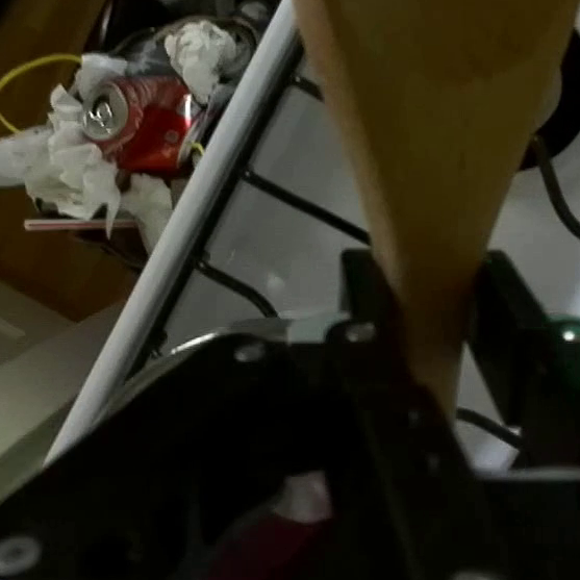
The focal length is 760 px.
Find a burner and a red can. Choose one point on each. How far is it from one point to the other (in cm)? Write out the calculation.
Burner: pixel (573, 86), depth ~ 43.5 cm
Red can: pixel (143, 110), depth ~ 71.1 cm
Gap across the image ~ 29.6 cm
Depth gap = 71.1 - 43.5 = 27.6 cm
Total distance = sqrt(gap across the image**2 + depth gap**2) = sqrt(29.6**2 + 27.6**2) = 40.5 cm
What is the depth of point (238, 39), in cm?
73.4
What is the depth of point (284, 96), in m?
0.449
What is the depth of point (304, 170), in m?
0.456
